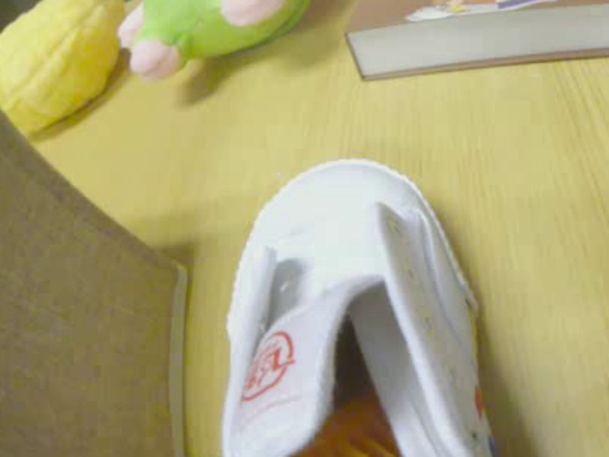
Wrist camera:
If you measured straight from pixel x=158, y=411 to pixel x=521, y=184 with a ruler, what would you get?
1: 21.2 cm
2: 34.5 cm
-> 1
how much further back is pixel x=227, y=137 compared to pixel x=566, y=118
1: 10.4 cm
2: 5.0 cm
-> 1
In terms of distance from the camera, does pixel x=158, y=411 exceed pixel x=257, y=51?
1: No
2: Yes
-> 1
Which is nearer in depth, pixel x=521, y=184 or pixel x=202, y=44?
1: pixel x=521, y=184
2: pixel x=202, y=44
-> 1
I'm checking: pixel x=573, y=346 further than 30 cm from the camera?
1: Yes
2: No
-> 2
